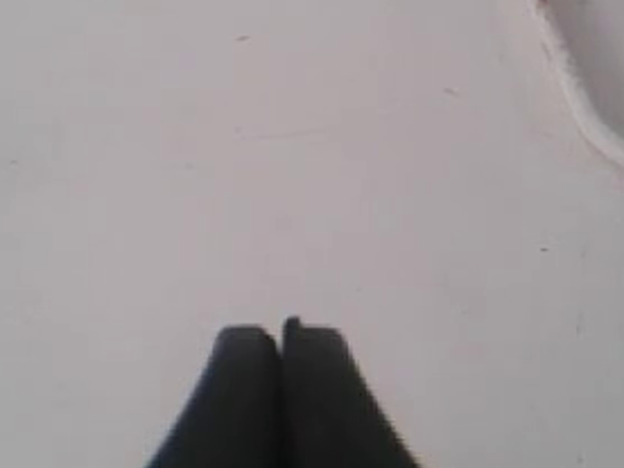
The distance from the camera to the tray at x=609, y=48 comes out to 37.5 cm.
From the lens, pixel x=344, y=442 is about 9.3 cm away.
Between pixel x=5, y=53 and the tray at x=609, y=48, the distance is 20.3 cm.
